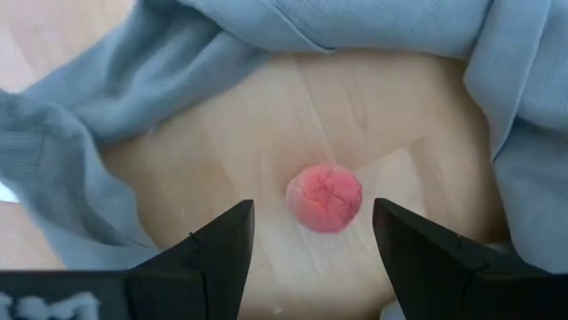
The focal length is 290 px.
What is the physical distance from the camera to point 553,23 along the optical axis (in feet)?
0.340

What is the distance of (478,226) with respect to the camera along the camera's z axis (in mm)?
150

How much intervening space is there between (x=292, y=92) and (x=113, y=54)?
0.069 m

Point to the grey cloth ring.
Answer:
[221, 53]

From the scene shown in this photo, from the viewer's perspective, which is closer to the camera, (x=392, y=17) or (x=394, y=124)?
(x=392, y=17)

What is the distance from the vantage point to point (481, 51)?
0.111m

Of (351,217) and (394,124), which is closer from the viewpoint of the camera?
(351,217)

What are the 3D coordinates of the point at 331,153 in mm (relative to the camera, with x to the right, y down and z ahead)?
(22, -4, 132)

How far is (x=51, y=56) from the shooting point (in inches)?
4.27

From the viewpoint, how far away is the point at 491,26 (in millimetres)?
106

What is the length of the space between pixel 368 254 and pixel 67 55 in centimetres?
15.6

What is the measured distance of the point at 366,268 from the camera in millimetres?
143

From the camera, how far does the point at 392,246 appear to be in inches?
3.52

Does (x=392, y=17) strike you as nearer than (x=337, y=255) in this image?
Yes

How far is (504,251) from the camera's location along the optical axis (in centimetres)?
13.7

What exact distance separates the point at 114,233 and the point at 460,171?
0.155 m

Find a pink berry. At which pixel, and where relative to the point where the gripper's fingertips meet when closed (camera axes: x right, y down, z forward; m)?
[324,197], offset (0.005, -0.005, 0.000)

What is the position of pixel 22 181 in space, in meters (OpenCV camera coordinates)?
(-0.083, 0.006, 0.090)

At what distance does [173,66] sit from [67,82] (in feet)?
0.141
